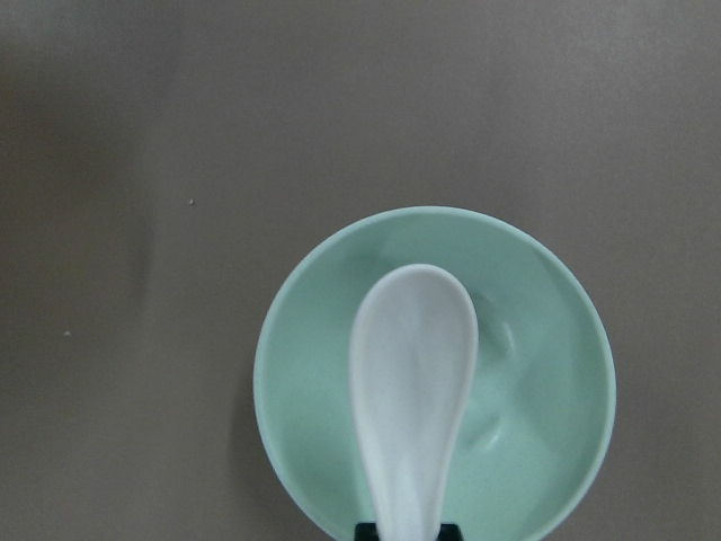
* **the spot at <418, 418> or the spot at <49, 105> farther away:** The spot at <49, 105>
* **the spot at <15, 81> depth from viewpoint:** 27.8 centimeters
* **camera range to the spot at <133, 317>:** 26.2 centimeters
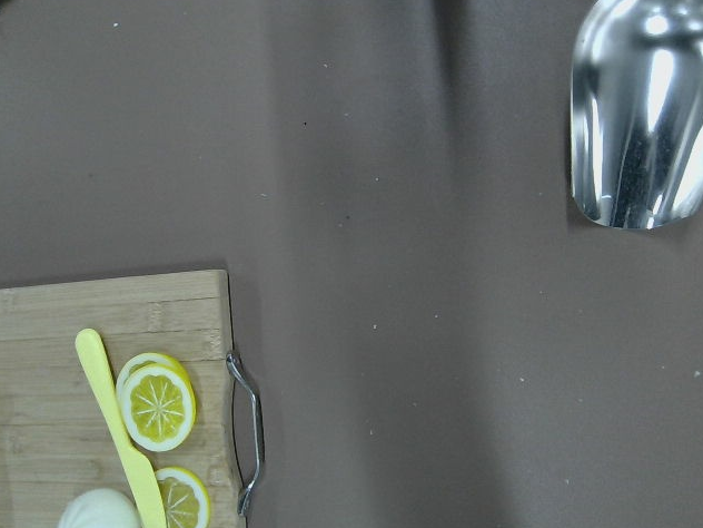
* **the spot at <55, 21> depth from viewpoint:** 42.3 centimeters
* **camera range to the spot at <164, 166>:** 39.7 centimeters
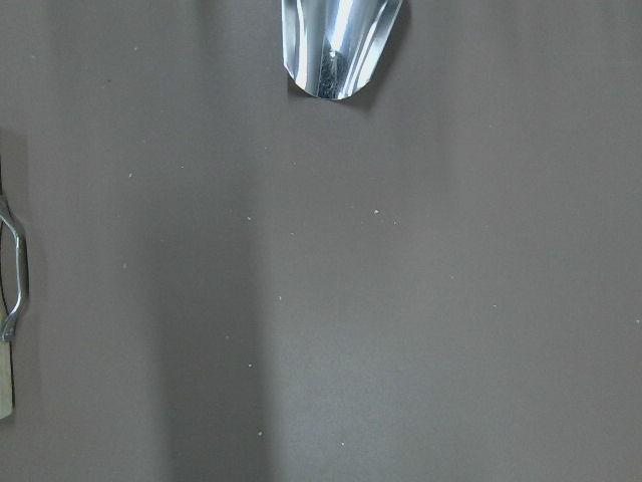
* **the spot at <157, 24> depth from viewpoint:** 37.3 centimeters
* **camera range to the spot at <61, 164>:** 37.5 centimeters
